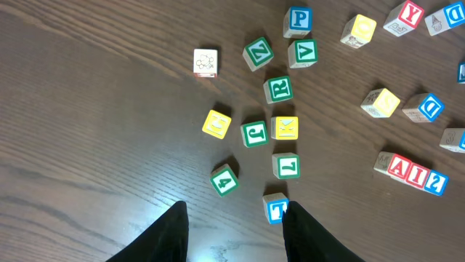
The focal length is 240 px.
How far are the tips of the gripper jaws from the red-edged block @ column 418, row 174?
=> The gap is 34.9 cm.
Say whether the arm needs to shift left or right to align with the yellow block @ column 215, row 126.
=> Left.
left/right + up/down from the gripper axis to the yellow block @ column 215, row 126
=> The alignment correction needed for the yellow block @ column 215, row 126 in the end effector's frame is 2.4 cm to the left and 5.7 cm down.
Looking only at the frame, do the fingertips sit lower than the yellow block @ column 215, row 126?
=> Yes.
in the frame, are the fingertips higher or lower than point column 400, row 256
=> In the frame, the fingertips appear higher than point column 400, row 256.
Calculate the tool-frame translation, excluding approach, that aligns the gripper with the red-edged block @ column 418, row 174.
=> Go 25.9 cm to the right and 12.6 cm down.
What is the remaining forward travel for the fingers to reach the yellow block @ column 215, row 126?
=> Estimated 20.8 cm.
